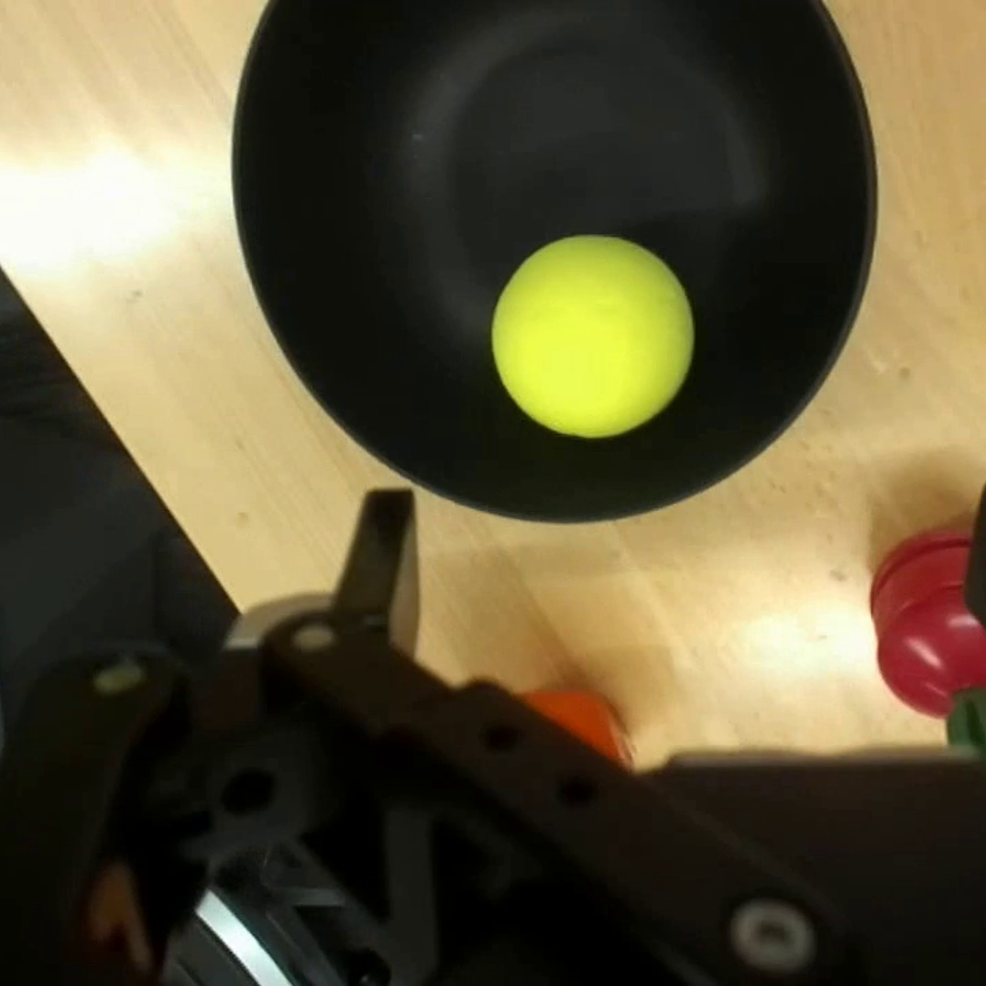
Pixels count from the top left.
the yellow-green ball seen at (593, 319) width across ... 0.055m
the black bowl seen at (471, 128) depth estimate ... 0.323m
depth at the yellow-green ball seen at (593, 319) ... 0.261m
